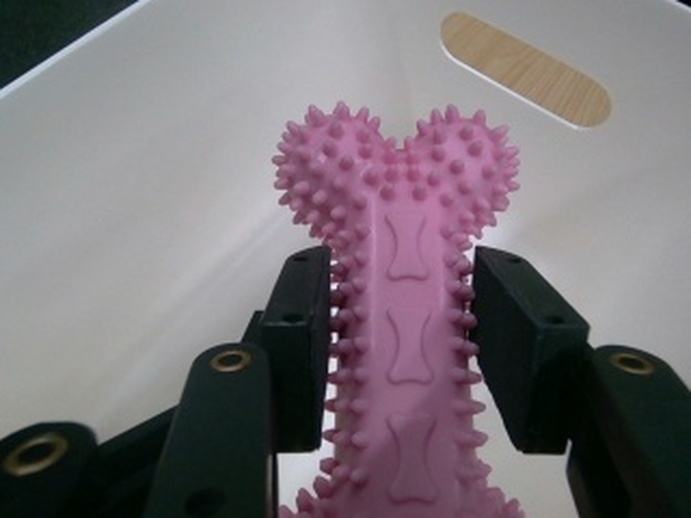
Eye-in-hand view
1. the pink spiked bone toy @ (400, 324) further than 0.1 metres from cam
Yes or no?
No.
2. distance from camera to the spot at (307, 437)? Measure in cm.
7.7 centimetres.
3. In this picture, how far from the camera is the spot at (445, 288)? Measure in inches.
3.4 inches.
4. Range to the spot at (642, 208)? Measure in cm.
19.4 centimetres.
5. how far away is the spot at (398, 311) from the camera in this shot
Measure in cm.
8.1 centimetres.
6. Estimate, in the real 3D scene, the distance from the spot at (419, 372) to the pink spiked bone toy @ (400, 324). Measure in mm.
9 millimetres.
